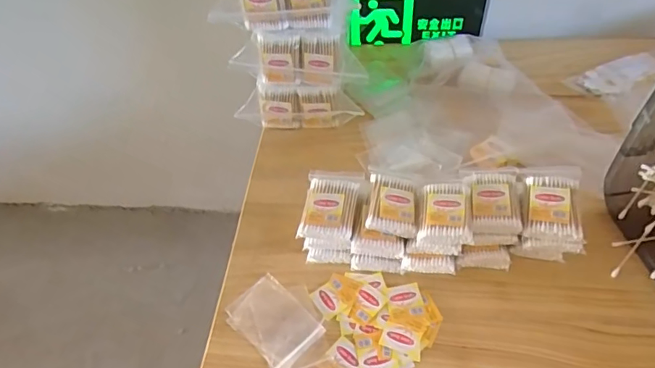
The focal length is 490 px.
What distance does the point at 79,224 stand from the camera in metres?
1.312

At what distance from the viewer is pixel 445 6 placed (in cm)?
79.1

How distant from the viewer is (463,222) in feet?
1.700

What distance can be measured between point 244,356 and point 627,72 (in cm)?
66.0

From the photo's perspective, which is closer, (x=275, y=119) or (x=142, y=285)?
(x=275, y=119)

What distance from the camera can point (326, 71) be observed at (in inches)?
25.98

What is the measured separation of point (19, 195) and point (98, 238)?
1.418 ft

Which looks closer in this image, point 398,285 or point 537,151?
point 398,285

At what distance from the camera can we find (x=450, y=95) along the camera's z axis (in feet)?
2.335

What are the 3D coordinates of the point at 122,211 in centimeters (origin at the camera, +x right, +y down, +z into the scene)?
(-54.8, 7.2, 129.7)

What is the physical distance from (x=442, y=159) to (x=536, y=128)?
0.134 meters

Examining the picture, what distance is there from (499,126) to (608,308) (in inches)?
10.43

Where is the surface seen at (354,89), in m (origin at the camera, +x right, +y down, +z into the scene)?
(0.043, -0.148, 0.767)

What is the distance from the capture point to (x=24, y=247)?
129.2 centimetres

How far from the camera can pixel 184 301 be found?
42.64 inches

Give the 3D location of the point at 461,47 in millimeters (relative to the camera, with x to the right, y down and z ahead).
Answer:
(206, -210, 753)

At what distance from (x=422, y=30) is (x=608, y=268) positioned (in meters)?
0.474

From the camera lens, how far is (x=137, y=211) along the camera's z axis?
50.52 inches

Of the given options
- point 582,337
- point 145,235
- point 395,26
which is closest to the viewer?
point 582,337

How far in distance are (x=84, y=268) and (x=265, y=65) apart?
0.869 m

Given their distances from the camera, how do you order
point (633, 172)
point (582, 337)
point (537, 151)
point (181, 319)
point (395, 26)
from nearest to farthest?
point (582, 337) → point (633, 172) → point (537, 151) → point (395, 26) → point (181, 319)

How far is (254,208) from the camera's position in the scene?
63.8 cm
